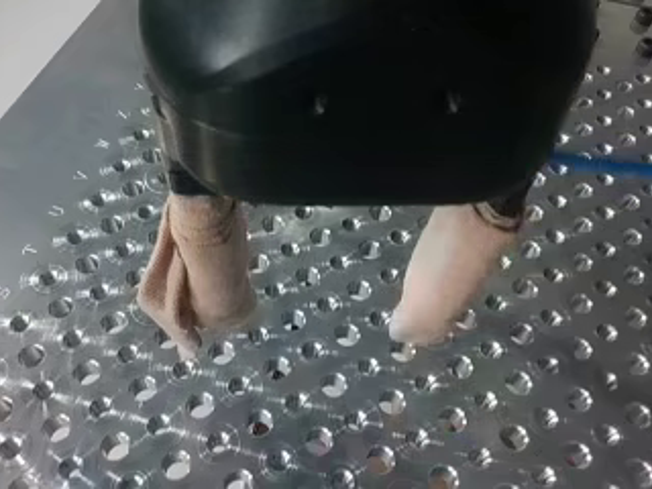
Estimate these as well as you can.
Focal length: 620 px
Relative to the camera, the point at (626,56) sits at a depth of 33.7 cm.
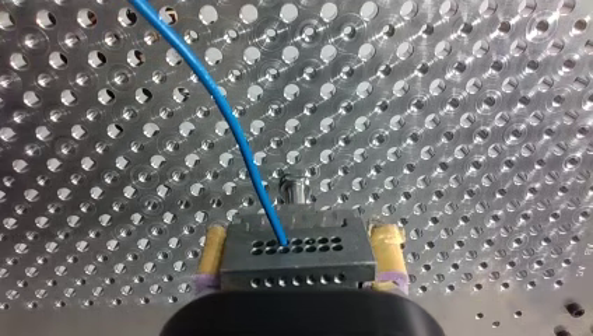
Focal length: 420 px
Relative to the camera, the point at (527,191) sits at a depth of 26.6 cm.
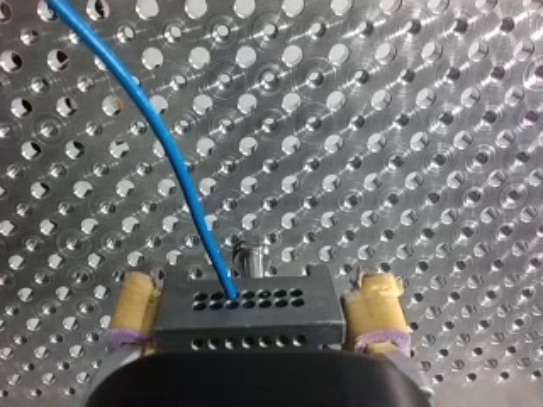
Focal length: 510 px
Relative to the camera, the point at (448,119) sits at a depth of 23.8 cm.
